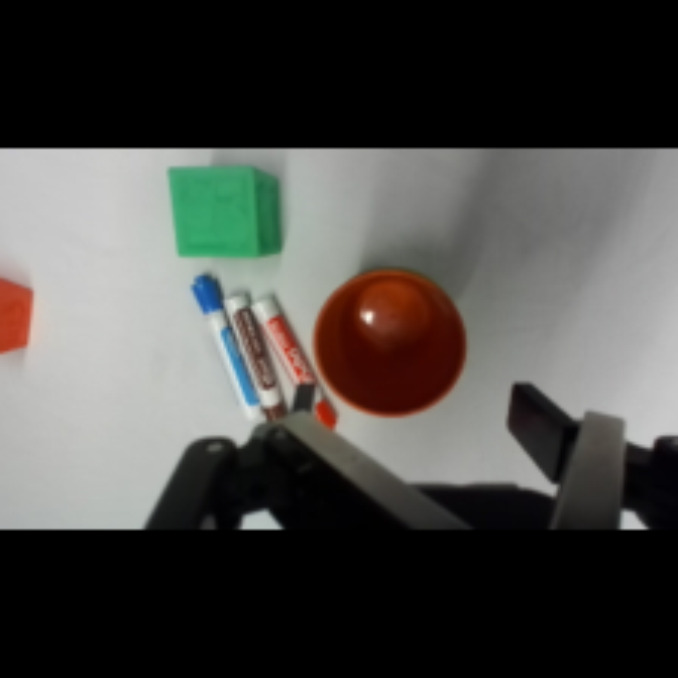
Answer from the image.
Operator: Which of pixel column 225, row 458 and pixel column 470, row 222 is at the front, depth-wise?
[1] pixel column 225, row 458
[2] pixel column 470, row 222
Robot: [1] pixel column 225, row 458
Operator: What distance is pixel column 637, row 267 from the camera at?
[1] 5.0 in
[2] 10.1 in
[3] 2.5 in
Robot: [2] 10.1 in
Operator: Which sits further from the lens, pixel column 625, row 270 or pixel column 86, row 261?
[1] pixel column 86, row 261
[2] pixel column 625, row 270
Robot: [1] pixel column 86, row 261
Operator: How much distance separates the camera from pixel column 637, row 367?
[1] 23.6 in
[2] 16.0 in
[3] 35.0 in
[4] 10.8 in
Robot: [4] 10.8 in
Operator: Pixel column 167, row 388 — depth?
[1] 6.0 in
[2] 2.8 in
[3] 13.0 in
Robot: [3] 13.0 in
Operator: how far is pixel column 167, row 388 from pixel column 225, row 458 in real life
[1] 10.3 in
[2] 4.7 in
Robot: [1] 10.3 in
